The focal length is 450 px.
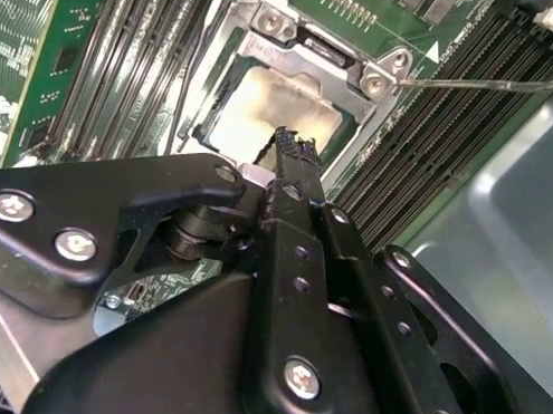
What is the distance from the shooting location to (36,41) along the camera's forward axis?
6.30 inches

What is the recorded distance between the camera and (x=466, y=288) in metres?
0.18

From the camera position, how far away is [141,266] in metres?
0.10

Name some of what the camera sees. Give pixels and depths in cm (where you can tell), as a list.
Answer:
- thin straight wire lever (495, 85)
- green circuit board (27, 21): 15.6 cm
- cpu cover (322, 59): 16.3 cm

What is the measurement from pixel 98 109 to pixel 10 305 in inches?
4.95

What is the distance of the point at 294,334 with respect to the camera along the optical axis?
0.07 metres

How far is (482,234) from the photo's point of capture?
0.19m

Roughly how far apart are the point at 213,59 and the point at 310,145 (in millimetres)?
49

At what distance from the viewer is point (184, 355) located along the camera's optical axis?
0.214 ft

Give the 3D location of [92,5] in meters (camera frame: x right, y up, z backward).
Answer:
(-0.062, 0.068, -0.142)

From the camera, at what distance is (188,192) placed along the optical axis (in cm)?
9.8

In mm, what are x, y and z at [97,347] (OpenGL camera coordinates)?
(-25, -19, -61)

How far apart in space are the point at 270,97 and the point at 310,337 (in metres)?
0.12

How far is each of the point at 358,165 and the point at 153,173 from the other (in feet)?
0.39

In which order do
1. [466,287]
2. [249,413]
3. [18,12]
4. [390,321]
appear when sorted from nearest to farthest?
[249,413] < [390,321] < [18,12] < [466,287]

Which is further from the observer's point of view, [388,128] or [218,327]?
[388,128]

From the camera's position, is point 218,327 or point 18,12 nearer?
point 218,327

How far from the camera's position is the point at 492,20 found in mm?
161
